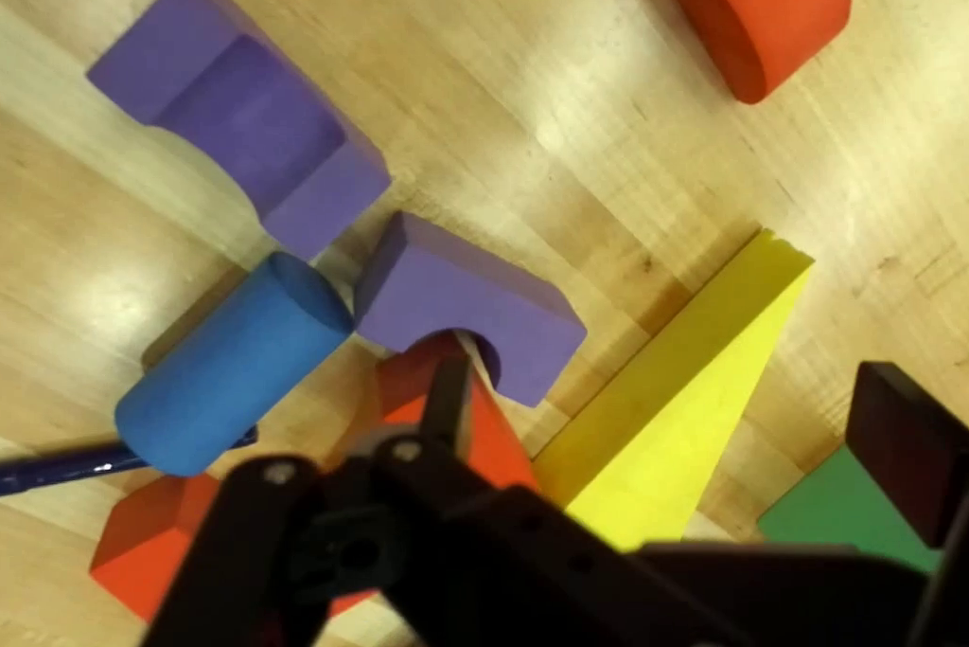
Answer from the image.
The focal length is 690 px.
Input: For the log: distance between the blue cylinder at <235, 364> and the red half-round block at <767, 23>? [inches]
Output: 7.9
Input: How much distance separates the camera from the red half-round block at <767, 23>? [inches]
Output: 8.6
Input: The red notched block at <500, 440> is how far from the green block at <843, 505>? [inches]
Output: 8.0
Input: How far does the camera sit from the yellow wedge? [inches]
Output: 10.8
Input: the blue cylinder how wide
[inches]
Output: 1.4
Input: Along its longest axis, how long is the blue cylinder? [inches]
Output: 3.3
